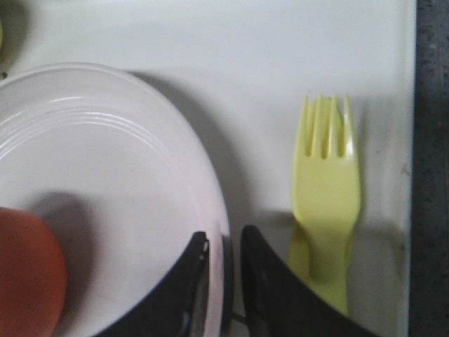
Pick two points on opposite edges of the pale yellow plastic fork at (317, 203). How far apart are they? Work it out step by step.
Physical size ≈ 2.4 cm
Endpoints: (292, 202), (360, 206)
Apparent size = √((360 − 292)² + (206 − 202)²) = 68 px
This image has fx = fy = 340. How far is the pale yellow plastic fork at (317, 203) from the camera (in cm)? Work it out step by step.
Depth = focal length × physical size / apparent size = 340 × 2.4 / 68 = 12.0 cm
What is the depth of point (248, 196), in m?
0.145
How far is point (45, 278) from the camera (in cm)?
13.4
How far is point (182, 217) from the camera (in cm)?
14.6
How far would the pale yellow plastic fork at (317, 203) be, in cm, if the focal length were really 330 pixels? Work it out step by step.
Depth = focal length × physical size / apparent size = 330 × 2.4 / 68 = 11.6 cm
